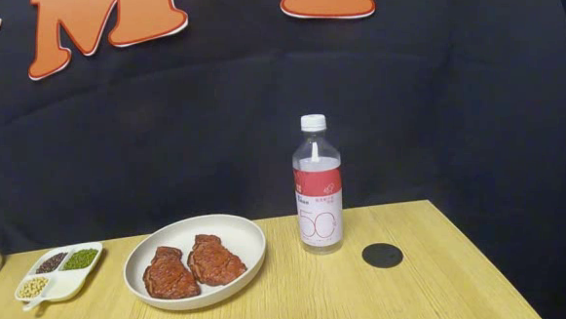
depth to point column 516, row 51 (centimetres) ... 44.8
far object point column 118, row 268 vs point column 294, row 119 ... point column 294, row 119
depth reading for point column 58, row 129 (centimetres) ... 50.0
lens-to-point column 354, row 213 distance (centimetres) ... 46.2
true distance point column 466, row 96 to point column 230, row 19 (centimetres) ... 40.6
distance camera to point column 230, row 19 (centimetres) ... 45.7
